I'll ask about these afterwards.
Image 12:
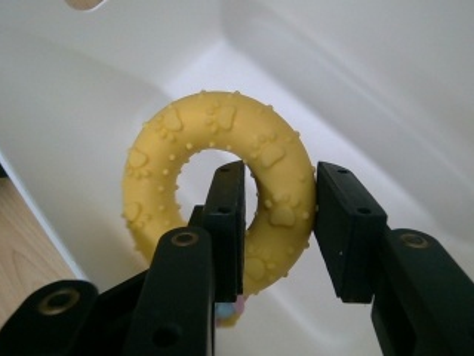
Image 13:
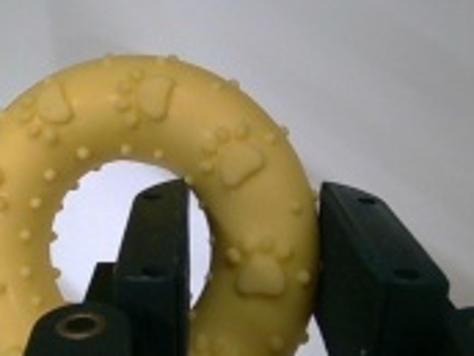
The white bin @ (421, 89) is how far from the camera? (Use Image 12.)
About 7.8 in from the camera.
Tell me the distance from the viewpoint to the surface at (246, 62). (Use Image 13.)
Somewhere near 10.1 in.
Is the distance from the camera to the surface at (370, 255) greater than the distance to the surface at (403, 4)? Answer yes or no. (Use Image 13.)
No.
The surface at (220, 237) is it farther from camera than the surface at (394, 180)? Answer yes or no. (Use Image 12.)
No.
